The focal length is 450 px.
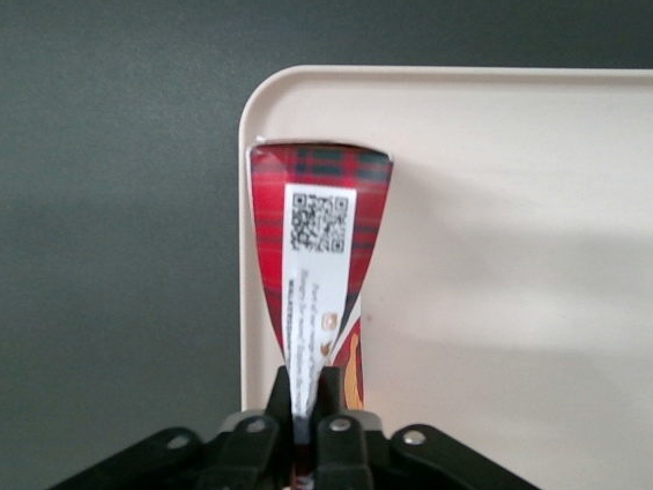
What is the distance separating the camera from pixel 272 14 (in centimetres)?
22.7

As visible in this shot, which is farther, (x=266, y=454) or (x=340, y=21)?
(x=340, y=21)

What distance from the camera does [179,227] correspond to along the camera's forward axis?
0.825 ft

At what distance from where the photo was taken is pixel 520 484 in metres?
0.091

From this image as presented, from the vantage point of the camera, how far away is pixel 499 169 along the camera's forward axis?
0.736 ft

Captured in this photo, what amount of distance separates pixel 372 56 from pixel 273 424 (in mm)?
182

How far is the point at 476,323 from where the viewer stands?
0.238m

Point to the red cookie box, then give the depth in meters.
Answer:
[319,246], 0.127 meters

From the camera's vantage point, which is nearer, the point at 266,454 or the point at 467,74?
the point at 266,454

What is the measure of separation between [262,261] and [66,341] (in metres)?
0.203

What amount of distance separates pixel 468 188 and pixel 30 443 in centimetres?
30.7

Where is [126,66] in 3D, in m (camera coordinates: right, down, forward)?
(-0.107, -0.095, 0.240)

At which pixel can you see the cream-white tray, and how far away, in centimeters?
(519,246), 22.9 centimeters

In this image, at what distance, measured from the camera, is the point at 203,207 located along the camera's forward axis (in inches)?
9.77

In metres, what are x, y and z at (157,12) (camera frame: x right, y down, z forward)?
(-0.088, -0.121, 0.234)

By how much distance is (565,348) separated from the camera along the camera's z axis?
0.769 ft

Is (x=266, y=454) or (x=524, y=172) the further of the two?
(x=524, y=172)

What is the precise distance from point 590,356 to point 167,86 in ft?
0.877

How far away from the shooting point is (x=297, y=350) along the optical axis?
0.128 meters
